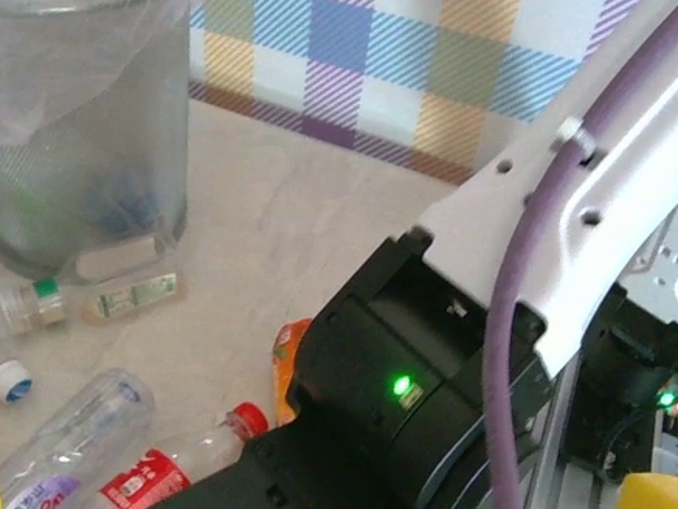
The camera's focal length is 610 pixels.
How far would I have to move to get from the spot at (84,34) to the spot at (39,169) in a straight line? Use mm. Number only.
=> 136
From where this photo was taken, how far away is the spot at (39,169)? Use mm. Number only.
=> 502
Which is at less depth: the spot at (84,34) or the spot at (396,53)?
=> spot at (84,34)
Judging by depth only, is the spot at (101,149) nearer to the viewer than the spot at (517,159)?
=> nope
